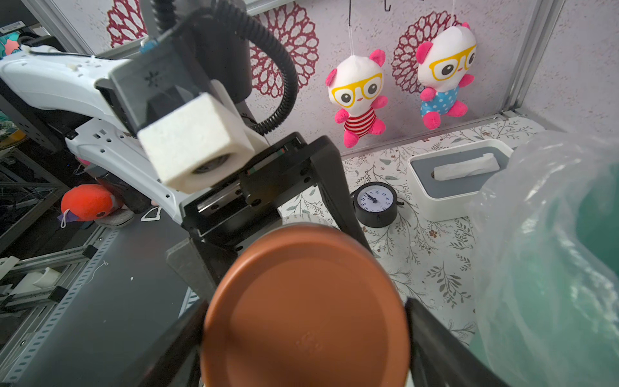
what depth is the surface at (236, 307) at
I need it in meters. 0.076 m
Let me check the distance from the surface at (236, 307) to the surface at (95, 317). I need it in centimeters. 64.4 cm
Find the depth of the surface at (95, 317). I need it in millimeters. 481 mm
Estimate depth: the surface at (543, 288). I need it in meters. 0.093 m
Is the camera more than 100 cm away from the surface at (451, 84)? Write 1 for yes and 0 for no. 0
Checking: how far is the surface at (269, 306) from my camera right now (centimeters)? 7.6 cm
